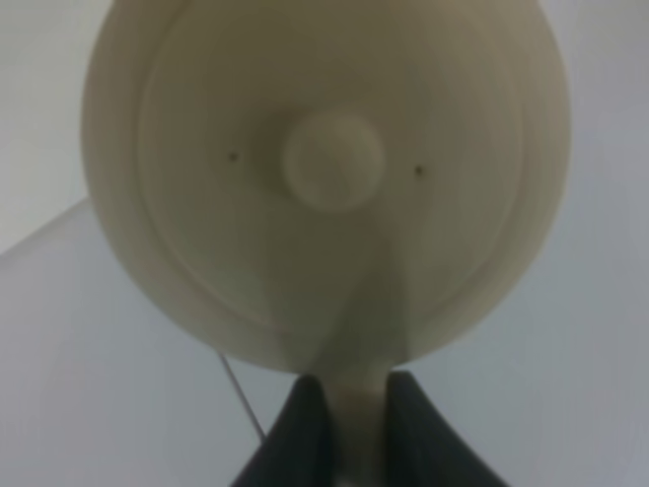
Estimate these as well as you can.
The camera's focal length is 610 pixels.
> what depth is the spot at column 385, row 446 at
The camera is 0.106 m from the spot at column 385, row 446.
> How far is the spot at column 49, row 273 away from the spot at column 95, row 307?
Roughly 0.039 m in a straight line.
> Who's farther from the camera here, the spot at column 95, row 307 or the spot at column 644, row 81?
The spot at column 95, row 307 is the farther one.
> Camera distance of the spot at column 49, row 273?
Its depth is about 0.395 m.
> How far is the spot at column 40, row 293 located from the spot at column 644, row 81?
roughly 0.379 m
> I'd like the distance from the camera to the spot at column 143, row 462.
It's about 0.374 m away.
